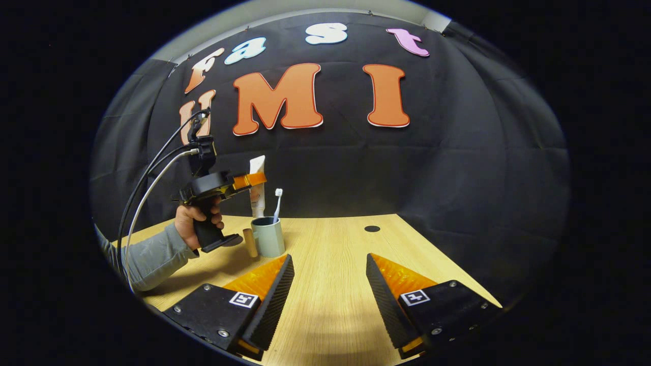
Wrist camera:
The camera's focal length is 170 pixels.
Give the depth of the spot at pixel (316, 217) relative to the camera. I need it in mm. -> 711 millimetres.
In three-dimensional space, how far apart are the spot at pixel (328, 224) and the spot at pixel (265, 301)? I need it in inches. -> 22.5 inches.
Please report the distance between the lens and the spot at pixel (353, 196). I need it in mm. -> 681 millimetres.
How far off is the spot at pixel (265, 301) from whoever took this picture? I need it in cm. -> 6.9 centimetres.
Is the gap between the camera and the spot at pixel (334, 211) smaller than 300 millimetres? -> No.
